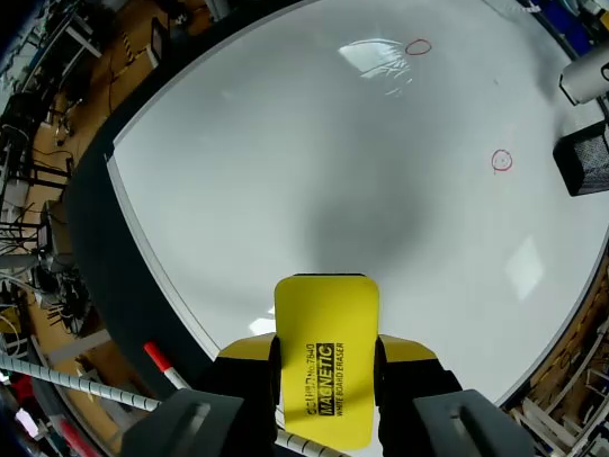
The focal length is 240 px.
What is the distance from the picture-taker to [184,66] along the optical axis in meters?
0.22

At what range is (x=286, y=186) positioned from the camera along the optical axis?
19.8 centimetres

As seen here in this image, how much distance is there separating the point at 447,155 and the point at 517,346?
0.24 metres

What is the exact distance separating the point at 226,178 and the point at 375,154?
133 mm

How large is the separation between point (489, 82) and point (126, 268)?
484mm

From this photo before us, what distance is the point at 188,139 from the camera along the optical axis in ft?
0.69

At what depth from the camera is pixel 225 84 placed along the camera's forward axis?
0.21 meters

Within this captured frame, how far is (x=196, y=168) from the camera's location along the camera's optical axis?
0.683 ft

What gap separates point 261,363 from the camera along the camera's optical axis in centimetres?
7.6

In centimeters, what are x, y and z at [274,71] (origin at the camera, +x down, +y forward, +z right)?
(-16.1, 20.5, -3.5)

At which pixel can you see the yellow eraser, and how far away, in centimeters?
(324, 354), 9.2 centimeters

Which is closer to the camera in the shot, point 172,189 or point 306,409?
point 306,409

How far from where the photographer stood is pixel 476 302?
17.7 centimetres

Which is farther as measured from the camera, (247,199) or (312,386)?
(247,199)

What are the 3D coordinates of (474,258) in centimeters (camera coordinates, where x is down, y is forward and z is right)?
(2.7, 17.9, 15.8)

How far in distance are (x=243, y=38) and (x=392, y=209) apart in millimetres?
262

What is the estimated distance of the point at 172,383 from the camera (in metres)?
0.20
